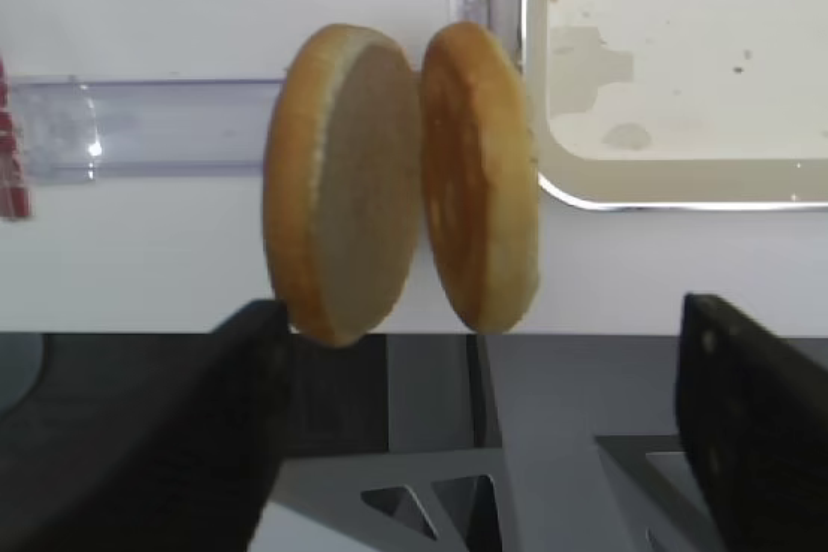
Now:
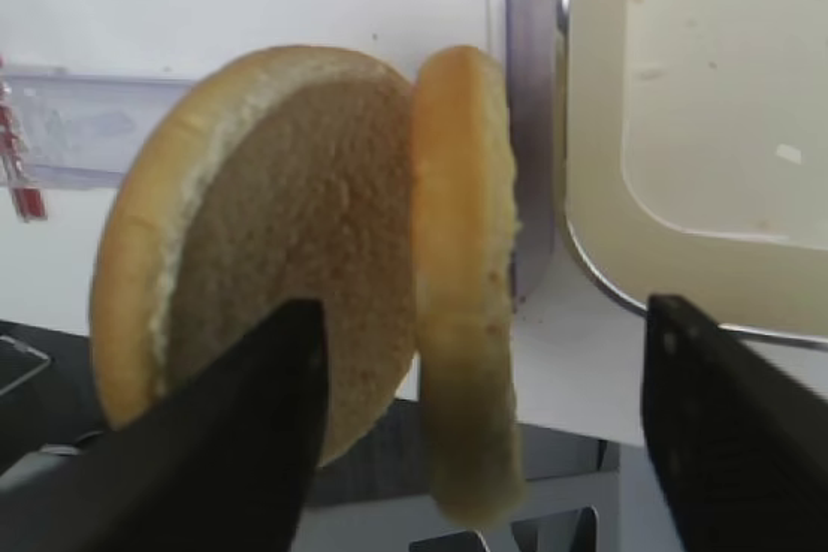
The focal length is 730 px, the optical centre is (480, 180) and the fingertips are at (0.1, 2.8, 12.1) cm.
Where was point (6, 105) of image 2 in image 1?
[8, 111]
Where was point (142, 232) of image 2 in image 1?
[303, 122]
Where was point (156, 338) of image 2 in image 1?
[312, 194]
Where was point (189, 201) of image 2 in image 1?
[329, 103]
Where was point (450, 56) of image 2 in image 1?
[461, 25]
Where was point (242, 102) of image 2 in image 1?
[344, 49]
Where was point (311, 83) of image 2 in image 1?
[372, 43]
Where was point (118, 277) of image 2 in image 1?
[291, 152]
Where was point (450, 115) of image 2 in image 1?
[481, 52]
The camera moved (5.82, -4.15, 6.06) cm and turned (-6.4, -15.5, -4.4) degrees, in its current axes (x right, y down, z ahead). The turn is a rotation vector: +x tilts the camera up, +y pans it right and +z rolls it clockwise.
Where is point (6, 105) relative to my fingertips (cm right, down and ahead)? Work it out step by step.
Same point in image 1: (8, 111)
Lens distortion: small
Corrected for the turn = (8, 111) rotated by (6.4, 15.5, 4.4) degrees = (254, 15)
Shift in x = 254 − 6 = 248 px
Pixels from centre = 254 − 480 = -226 px
Depth = (focal length × move right − pixels from centre × move ahead) ÷ shift = (730 × 5.82 − (-226) × 6.06) ÷ 248 = (4248.6 − (-1369.56)) ÷ 248 = 5618.16 ÷ 248 = 22.7 cm
Right of the camera = (x − centre x) × depth ÷ focal length = (6 − 480) × 22.7 ÷ 730 = -14.7 cm
Down from the camera = (y − centre y) × depth ÷ focal length = (105 − 180) × 22.7 ÷ 730 = -2.3 cm
From the fingertips = (right, down, depth) − fingertips = (-14.7, -2.3, 22.7) − (0.1, 2.8, 12.1) = (-14.8, -5.1, 10.6) cm
Between the fingers? no
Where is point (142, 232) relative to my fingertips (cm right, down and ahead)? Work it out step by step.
Same point in image 1: (303, 122)
Lens distortion: small
Corrected for the turn = (303, 122) rotated by (6.4, 15.5, 4.4) degrees = (511, 35)
Shift in x = 511 − 142 = 369 px
Pixels from centre = 511 − 480 = 31 px
Depth = (focal length × move right − pixels from centre × move ahead) ÷ shift = (730 × 5.82 − 31 × 6.06) ÷ 369 = (4248.6 − 187.86) ÷ 369 = 4060.74 ÷ 369 = 11.0 cm
Right of the camera = (x − centre x) × depth ÷ focal length = (142 − 480) × 11.0 ÷ 730 = -5.1 cm
Down from the camera = (y − centre y) × depth ÷ focal length = (232 − 180) × 11.0 ÷ 730 = 0.8 cm
From the fingertips = (right, down, depth) − fingertips = (-5.1, 0.8, 11.0) − (0.1, 2.8, 12.1) = (-5.2, -2.0, -1.1) cm
Between the fingers? no
